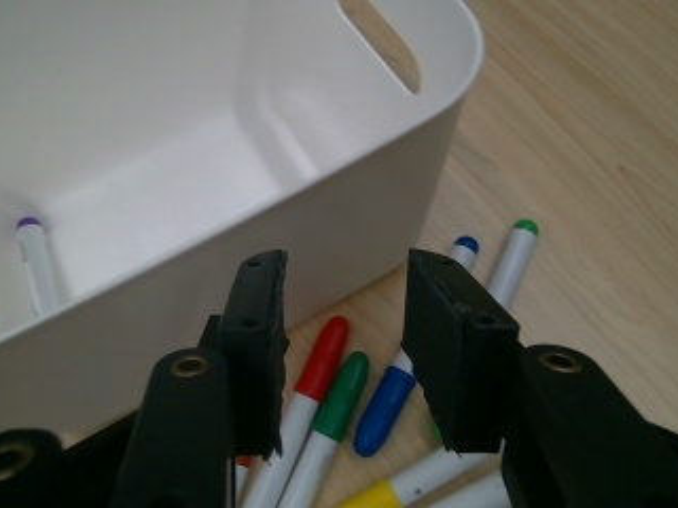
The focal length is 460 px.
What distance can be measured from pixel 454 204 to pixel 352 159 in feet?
0.570

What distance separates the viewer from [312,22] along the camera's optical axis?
264 mm

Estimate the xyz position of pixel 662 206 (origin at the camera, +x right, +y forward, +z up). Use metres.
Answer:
(0.193, 0.288, 0.029)

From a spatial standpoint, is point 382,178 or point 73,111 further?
point 73,111

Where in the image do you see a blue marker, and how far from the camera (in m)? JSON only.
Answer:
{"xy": [388, 396], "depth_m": 0.237}

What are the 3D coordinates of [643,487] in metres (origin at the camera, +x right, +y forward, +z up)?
(0.032, 0.050, -0.024)

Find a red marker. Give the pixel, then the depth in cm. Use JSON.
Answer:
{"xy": [318, 371], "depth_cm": 24.4}

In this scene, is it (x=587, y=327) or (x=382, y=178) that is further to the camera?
(x=587, y=327)

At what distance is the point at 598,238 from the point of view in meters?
0.282

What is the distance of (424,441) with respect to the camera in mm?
242

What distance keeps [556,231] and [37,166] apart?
0.324 m

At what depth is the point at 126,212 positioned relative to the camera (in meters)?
0.296

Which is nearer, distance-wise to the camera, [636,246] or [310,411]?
[310,411]

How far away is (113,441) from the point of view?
62 mm

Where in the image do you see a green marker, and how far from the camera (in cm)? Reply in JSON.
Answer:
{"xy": [335, 407], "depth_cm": 23.7}

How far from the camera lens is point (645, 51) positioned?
336 mm

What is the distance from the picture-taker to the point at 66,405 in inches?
7.16

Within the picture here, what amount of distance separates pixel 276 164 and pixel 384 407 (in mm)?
169

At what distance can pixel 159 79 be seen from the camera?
279mm

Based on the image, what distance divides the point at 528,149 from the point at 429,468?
0.207m
